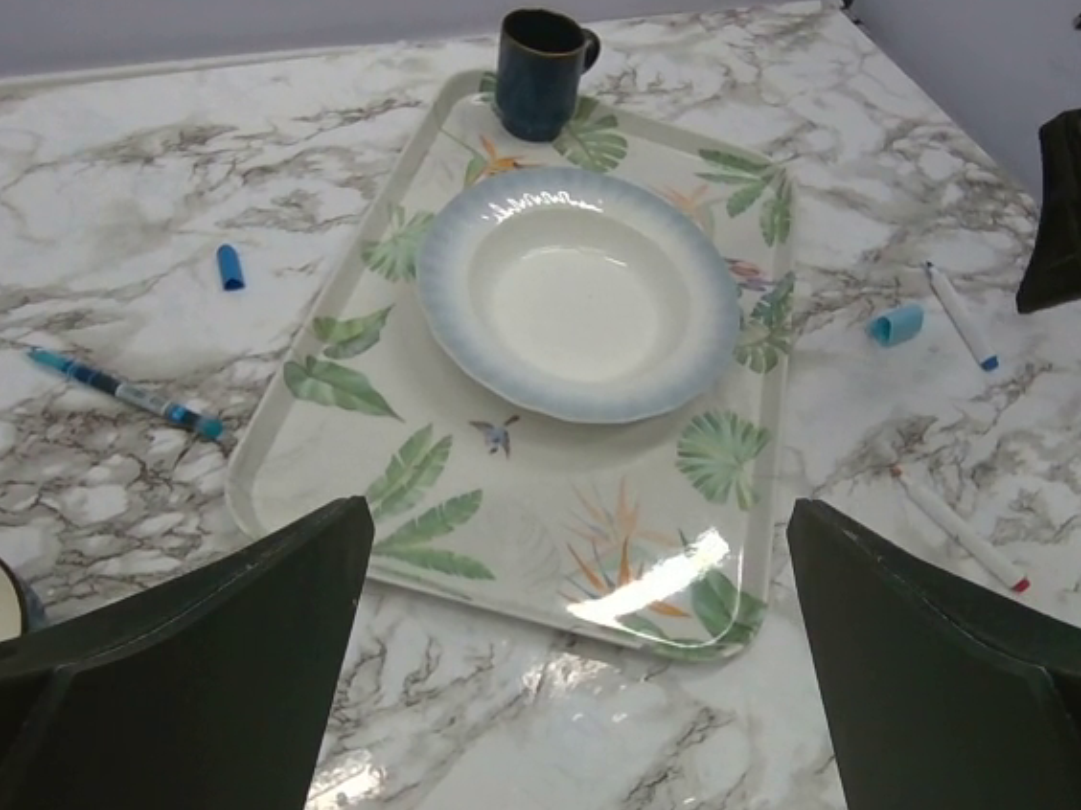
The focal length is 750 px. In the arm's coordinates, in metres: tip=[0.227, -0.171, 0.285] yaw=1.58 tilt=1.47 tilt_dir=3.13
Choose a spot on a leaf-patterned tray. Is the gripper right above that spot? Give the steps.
Leaf-patterned tray: pixel (625, 535)
Where the gripper would land: (481, 762)
Gap right in the image ~ 0.072 m
Gap up in the image ~ 0.126 m
Image right, in the arm's axes = (cos(yaw), sin(yaw)) = (cos(1.58), sin(1.58)) = (-0.009, 1.000)
Image up, in the arm's axes = (-sin(yaw), cos(yaw)) = (-1.000, -0.009)
Move = gap right * image right + gap up * image up = 0.072 * (-0.009, 1.000) + 0.126 * (-1.000, -0.009) = (-0.127, 0.071) m
Goal = tip + move = (0.227, -0.171) + (-0.127, 0.071) = (0.100, -0.100) m
Length of the move = sqrt((-0.127)**2 + 0.071**2) = 0.145 m
Lined up (within 0.02 m)? 0.145 >= 0.02, so no
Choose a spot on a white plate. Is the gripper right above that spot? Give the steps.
White plate: pixel (574, 292)
Where the gripper would land: (481, 762)
Gap right in the image ~ 0.033 m
Gap up in the image ~ 0.295 m
Image right, in the arm's axes = (cos(yaw), sin(yaw)) = (cos(1.58), sin(1.58)) = (-0.009, 1.000)
Image up, in the arm's axes = (-sin(yaw), cos(yaw)) = (-1.000, -0.009)
Move = gap right * image right + gap up * image up = 0.033 * (-0.009, 1.000) + 0.295 * (-1.000, -0.009) = (-0.295, 0.030) m
Goal = tip + move = (0.227, -0.171) + (-0.295, 0.030) = (-0.068, -0.141) m
Length of the move = sqrt((-0.295)**2 + 0.030**2) = 0.297 m
Lined up (within 0.02 m)? 0.297 >= 0.02, so no
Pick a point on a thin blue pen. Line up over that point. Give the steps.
Thin blue pen: pixel (79, 372)
Where the gripper would land: (481, 762)
Gap right in the image ~ -0.247 m
Gap up in the image ~ 0.194 m
Image right, in the arm's axes = (cos(yaw), sin(yaw)) = (cos(1.58), sin(1.58)) = (-0.009, 1.000)
Image up, in the arm's axes = (-sin(yaw), cos(yaw)) = (-1.000, -0.009)
Move = gap right * image right + gap up * image up = -0.247 * (-0.009, 1.000) + 0.194 * (-1.000, -0.009) = (-0.192, -0.249) m
Goal = tip + move = (0.227, -0.171) + (-0.192, -0.249) = (0.035, -0.420) m
Length of the move = sqrt((-0.192)**2 + (-0.249)**2) = 0.314 m
Already lined up (within 0.02 m)? 0.314 >= 0.02, so no
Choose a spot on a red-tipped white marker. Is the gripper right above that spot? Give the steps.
Red-tipped white marker: pixel (995, 563)
Where the gripper would land: (481, 762)
Gap right in the image ~ 0.323 m
Gap up in the image ~ 0.131 m
Image right, in the arm's axes = (cos(yaw), sin(yaw)) = (cos(1.58), sin(1.58)) = (-0.009, 1.000)
Image up, in the arm's axes = (-sin(yaw), cos(yaw)) = (-1.000, -0.009)
Move = gap right * image right + gap up * image up = 0.323 * (-0.009, 1.000) + 0.131 * (-1.000, -0.009) = (-0.134, 0.322) m
Goal = tip + move = (0.227, -0.171) + (-0.134, 0.322) = (0.093, 0.151) m
Length of the move = sqrt((-0.134)**2 + 0.322**2) = 0.349 m
Lined up (within 0.02 m)? 0.349 >= 0.02, so no
